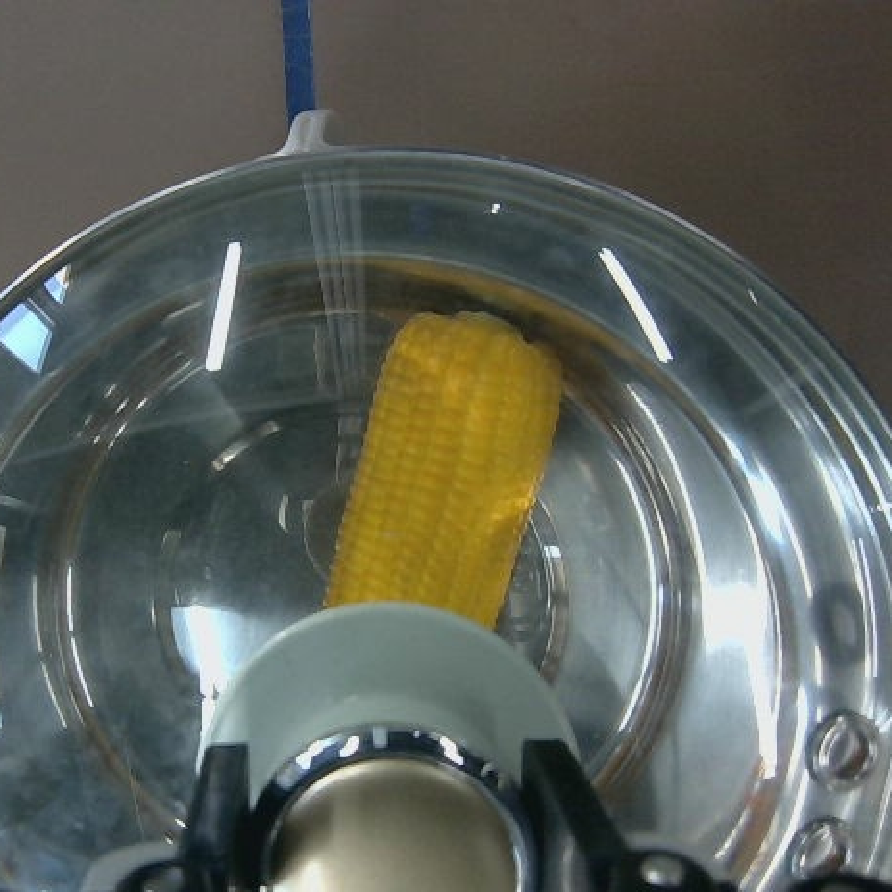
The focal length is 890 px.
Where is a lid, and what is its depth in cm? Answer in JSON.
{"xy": [102, 508], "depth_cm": 25.8}
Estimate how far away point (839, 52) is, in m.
0.301
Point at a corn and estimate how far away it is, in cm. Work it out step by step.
Pixel: (470, 395)
Opposite edges: (364, 448), (535, 492)
Span in the image = √((535 − 364)² + (492 − 448)²) = 177 px
Actual span ≈ 4.8 cm
Depth = focal length × actual span / span in the image = 890 × 4.8 / 177 = 24.1 cm
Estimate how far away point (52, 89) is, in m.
0.318
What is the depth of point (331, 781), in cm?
13.2
